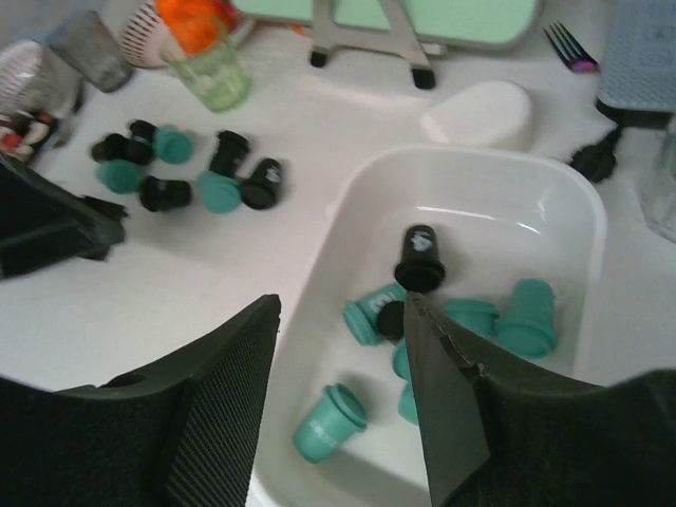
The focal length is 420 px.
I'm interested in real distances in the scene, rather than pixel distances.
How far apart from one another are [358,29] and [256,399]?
38.5 cm

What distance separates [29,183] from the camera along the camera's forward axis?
241 millimetres

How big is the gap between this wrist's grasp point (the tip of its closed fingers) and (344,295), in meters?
0.160

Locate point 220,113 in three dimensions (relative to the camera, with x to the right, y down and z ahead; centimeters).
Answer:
(-13.9, -16.3, 47.4)

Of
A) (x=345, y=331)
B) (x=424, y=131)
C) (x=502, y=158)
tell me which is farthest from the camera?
(x=424, y=131)

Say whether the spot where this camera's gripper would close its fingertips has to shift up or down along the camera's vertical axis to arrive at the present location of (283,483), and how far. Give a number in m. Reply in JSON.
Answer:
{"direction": "down", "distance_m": 0.107}

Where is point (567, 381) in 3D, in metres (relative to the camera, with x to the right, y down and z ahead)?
(0.039, 0.022, 0.071)

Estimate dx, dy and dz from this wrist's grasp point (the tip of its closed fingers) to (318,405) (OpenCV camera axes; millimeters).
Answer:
(-9, 77, 115)

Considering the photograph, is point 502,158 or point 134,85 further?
point 134,85

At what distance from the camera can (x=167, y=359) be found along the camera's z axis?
0.295 feet

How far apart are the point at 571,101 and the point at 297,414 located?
0.334 meters

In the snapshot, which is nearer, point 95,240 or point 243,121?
point 95,240

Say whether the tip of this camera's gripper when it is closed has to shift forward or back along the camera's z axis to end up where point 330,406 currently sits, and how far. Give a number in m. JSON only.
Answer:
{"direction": "forward", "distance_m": 0.106}

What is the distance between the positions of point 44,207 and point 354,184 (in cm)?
19.6

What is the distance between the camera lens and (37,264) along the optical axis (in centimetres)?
25.5

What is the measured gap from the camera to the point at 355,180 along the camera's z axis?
0.292 meters

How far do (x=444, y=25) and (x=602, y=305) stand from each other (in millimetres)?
258

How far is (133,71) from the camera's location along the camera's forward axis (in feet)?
1.855

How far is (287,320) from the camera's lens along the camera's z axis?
25.5 cm

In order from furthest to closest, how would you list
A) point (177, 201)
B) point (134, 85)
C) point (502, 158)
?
point (134, 85), point (177, 201), point (502, 158)

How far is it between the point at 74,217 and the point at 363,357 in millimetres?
214

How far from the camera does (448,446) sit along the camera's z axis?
3.53 inches

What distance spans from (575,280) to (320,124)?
0.278 meters

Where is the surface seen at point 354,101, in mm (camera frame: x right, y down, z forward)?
(14, -157, 423)

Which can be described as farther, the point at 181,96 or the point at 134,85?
the point at 134,85

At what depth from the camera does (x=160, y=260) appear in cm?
39.4

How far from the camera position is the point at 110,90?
558 mm
